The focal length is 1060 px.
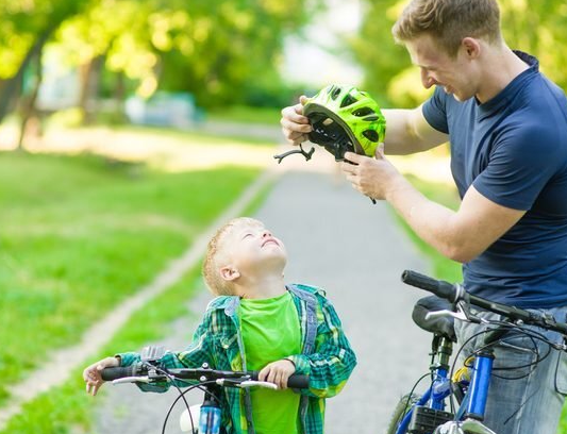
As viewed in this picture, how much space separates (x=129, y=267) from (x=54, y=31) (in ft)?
32.1

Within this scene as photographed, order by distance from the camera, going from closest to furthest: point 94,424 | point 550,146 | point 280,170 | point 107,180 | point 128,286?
1. point 550,146
2. point 94,424
3. point 128,286
4. point 107,180
5. point 280,170

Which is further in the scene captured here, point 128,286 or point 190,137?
point 190,137

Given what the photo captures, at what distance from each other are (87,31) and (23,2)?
35.0 feet

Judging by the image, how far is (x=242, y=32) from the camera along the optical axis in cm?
4282

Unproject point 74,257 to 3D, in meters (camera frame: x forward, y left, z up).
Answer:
(11.91, 2.32, -0.46)

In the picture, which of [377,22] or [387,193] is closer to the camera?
[387,193]

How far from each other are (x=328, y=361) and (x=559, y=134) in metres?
1.12

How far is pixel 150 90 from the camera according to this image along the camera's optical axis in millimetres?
39330

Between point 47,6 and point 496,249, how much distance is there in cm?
1704

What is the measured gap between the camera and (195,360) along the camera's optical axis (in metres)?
3.75

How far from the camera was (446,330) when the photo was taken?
12.5 ft

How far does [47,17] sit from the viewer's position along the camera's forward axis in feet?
61.7

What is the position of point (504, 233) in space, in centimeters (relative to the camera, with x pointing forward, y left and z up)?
(340, -71, -5)

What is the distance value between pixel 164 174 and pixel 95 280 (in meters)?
14.6

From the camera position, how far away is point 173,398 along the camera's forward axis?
7347mm

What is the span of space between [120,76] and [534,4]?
27856mm

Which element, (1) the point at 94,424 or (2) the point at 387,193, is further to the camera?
(1) the point at 94,424

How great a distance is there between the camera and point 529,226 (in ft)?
11.3

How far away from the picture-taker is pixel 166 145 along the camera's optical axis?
35313mm

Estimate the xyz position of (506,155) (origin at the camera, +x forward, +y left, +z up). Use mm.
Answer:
(3235, -682, 187)

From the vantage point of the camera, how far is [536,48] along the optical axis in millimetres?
19854

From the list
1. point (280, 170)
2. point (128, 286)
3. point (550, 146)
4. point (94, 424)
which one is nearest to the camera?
point (550, 146)
